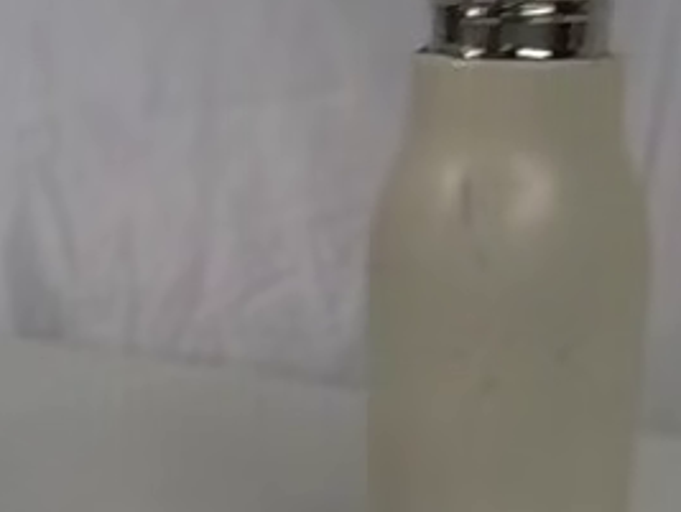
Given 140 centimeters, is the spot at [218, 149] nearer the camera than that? yes
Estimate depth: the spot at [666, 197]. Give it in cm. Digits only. 53.0
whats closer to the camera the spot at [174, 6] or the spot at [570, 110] spot at [570, 110]
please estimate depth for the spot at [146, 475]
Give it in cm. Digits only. 47.7
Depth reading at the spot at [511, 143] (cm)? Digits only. 20.2
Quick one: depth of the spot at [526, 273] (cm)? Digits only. 20.2
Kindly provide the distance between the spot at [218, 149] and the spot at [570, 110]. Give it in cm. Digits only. 46.3
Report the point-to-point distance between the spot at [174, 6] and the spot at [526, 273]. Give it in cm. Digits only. 48.1
